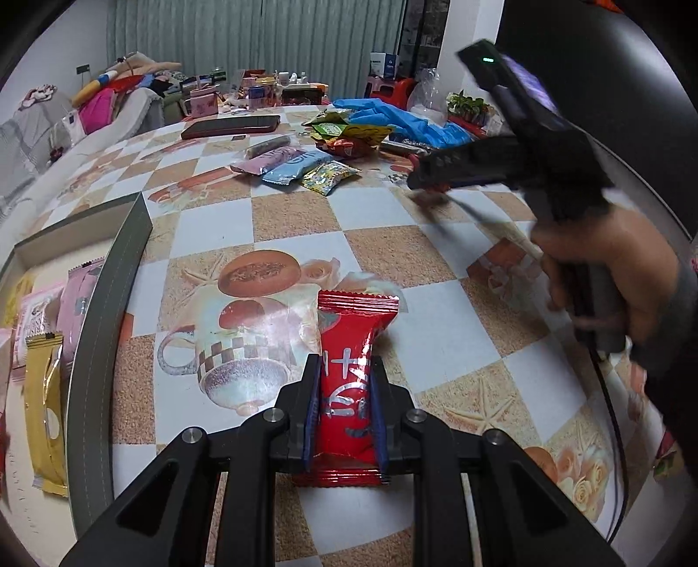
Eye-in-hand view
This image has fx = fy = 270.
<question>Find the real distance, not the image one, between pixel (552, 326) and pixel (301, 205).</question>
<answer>0.225m</answer>
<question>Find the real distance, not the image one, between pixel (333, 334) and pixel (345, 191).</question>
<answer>0.159m</answer>
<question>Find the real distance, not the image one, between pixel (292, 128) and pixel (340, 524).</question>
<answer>0.458m</answer>
